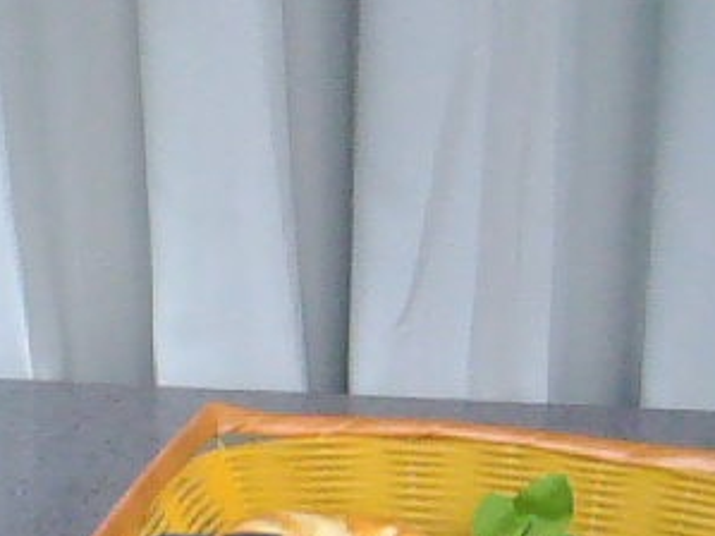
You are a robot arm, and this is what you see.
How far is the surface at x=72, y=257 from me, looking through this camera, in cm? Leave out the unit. 80
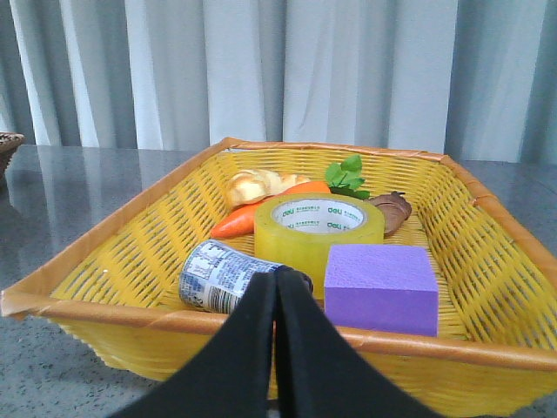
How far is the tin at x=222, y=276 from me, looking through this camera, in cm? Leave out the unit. 29
